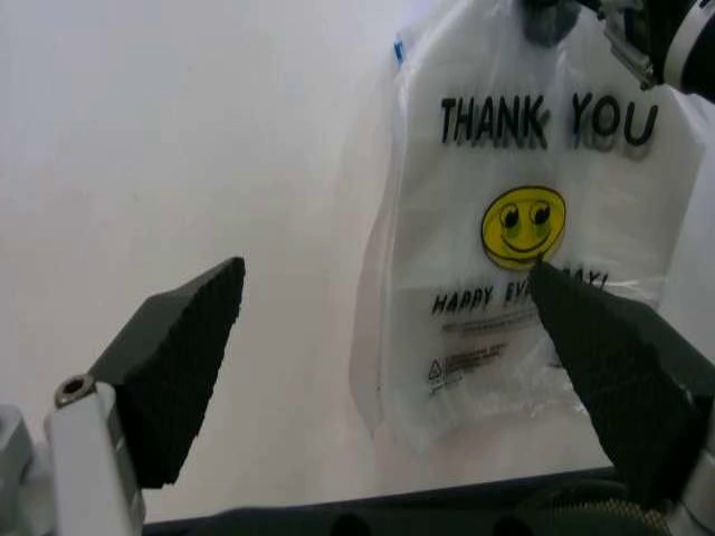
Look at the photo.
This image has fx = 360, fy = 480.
- depth order the point at [308, 452] vs the point at [491, 204] - farther: The point at [308, 452]
- the point at [310, 258] to the point at [436, 139] dist: 175 millimetres
- lens-to-point at [304, 102] distance: 385 millimetres
- the point at [420, 188] z-depth: 351 millimetres
- the point at [436, 139] observed depth: 344 millimetres
- range to the point at [20, 302]: 403 millimetres
